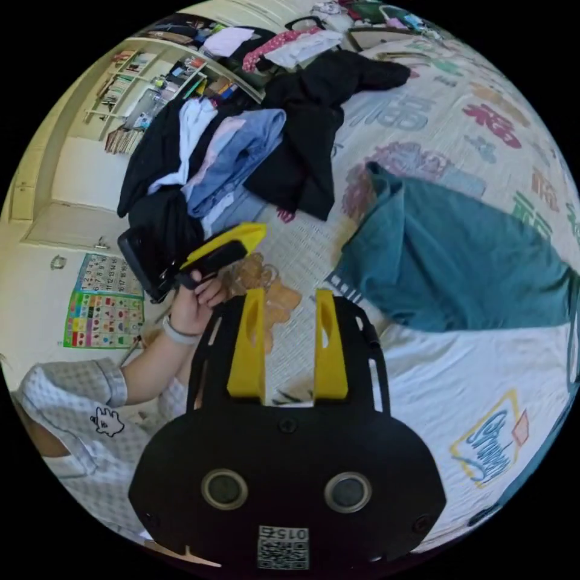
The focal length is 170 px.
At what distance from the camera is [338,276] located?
185 millimetres

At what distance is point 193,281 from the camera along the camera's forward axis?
0.175 m

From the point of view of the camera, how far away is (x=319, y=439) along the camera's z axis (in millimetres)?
40

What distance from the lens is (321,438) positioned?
4.0 centimetres
